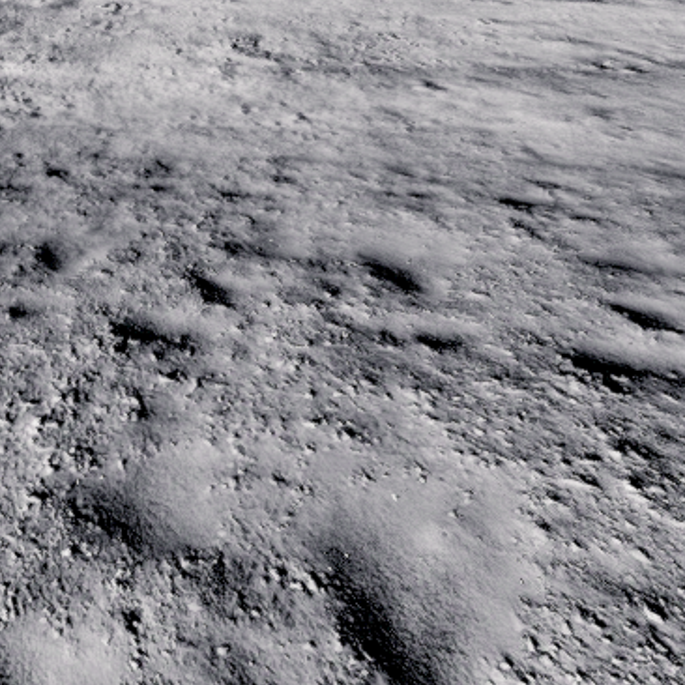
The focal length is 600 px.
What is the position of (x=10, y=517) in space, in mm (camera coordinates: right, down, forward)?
(-2113, 1103, 3693)

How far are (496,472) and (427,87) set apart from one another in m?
13.6

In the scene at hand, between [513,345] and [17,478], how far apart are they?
412 cm

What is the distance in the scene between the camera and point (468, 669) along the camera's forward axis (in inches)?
125

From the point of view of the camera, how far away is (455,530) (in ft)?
12.6

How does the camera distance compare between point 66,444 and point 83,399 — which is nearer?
point 66,444

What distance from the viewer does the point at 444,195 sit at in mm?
9041

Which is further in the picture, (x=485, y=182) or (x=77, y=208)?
(x=485, y=182)

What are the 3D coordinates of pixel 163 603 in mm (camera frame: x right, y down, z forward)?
(-986, 1395, 3324)

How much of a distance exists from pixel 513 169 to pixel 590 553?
25.2 feet

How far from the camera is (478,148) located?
11203mm

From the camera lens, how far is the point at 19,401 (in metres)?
4.59

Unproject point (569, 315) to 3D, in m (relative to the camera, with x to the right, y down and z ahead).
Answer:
(2.10, -0.30, 6.02)

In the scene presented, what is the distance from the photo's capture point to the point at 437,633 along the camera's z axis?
3302 millimetres

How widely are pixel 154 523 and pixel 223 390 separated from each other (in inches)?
53.0

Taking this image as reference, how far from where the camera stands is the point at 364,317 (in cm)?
591

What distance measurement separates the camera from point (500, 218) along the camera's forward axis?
824 cm

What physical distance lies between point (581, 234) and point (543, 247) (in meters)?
0.71

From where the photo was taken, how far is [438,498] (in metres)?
4.02

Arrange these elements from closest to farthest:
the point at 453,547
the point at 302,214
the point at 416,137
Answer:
the point at 453,547 → the point at 302,214 → the point at 416,137

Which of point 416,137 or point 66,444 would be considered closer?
point 66,444

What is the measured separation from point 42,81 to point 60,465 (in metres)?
17.3

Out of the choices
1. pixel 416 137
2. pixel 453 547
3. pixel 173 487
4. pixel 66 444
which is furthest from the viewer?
pixel 416 137
